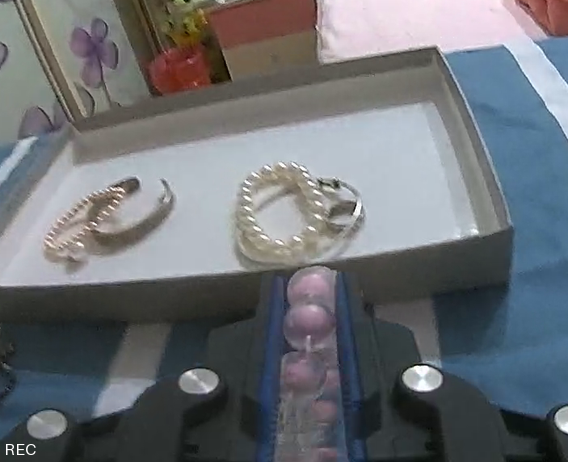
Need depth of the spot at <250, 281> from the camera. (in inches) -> 8.6 inches
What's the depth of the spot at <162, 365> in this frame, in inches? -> 9.1 inches
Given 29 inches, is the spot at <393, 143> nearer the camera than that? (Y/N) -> Y
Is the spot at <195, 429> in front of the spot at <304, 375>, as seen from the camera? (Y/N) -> Y
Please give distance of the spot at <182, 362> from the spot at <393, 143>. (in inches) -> 7.5 inches
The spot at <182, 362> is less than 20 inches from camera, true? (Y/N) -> Y
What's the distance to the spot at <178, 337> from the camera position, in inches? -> 9.6 inches
